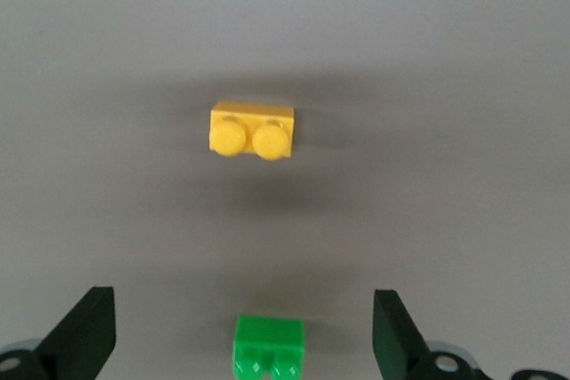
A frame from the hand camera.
the yellow block distance along gripper axis - 16.9cm
the yellow block up/down from approach axis (gripper frame) - Up: 5.1cm
fingertips to the green two-stud brick - 25.7cm
